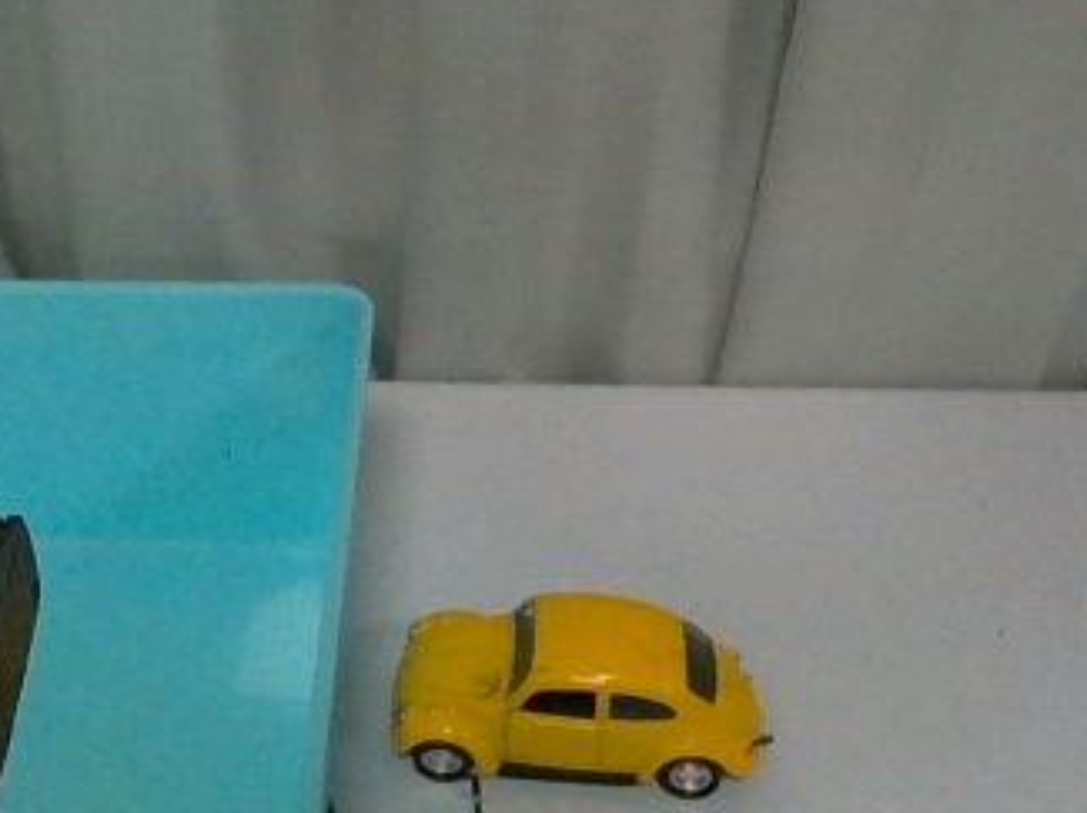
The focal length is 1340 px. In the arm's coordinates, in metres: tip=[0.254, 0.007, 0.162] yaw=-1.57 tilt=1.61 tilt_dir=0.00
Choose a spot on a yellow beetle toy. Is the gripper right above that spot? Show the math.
Yellow beetle toy: pixel (583, 694)
Going straight down, the gripper lands: below the image
Offset right in the image: about 0.038 m
Offset up in the image: about 0.185 m
Image right, in the arm's axes = (cos(yaw), sin(yaw)) = (cos(-1.57), sin(-1.57)) = (0.001, -1.000)
Image up, in the arm's axes = (-sin(yaw), cos(yaw)) = (1.000, 0.001)
Move = offset right * image right + offset up * image up = 0.038 * (0.001, -1.000) + 0.185 * (1.000, 0.001) = (0.185, -0.038) m
Goal = tip + move = (0.254, 0.007) + (0.185, -0.038) = (0.439, -0.031) m
Length of the move = sqrt(0.185^2 + (-0.038)^2) = 0.189 m
Lined up (within 0.02 m)? 0.189 >= 0.02, so no
